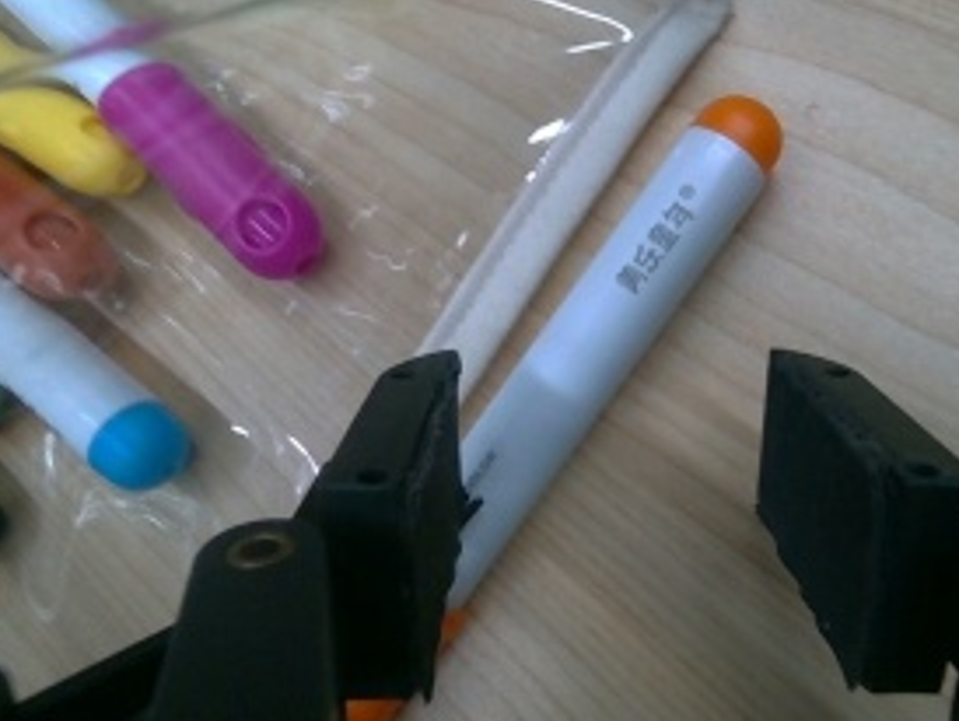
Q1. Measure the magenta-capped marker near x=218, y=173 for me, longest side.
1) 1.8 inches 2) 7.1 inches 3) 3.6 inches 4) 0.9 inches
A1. 1

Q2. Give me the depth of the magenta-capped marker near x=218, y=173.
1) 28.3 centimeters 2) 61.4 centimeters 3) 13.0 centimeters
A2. 3

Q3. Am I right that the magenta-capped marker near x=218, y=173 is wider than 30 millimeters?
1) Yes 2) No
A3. 2

